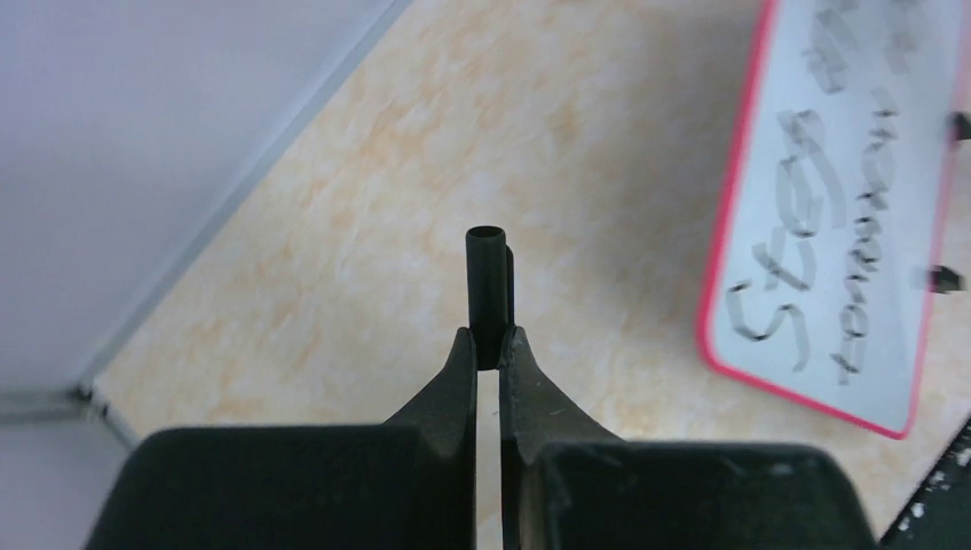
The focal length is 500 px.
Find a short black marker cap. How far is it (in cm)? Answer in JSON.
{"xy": [487, 281], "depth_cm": 13.5}
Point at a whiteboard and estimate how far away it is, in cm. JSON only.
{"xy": [893, 344], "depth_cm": 37.8}
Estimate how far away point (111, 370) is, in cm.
56.4
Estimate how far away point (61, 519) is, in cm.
45.8
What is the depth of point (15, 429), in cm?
50.4
